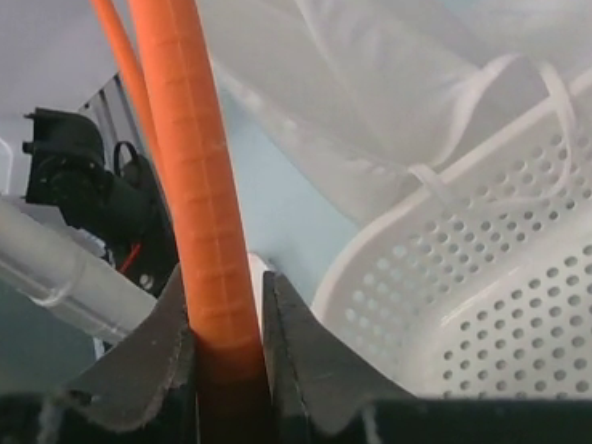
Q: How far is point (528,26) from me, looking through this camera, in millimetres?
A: 488 millimetres
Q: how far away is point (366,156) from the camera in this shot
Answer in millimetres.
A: 337 millimetres
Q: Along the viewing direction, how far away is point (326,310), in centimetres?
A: 35.7 centimetres
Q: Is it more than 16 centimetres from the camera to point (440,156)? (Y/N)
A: Y
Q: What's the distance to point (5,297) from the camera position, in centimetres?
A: 75.0 centimetres
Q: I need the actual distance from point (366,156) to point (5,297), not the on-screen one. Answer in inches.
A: 23.1 inches
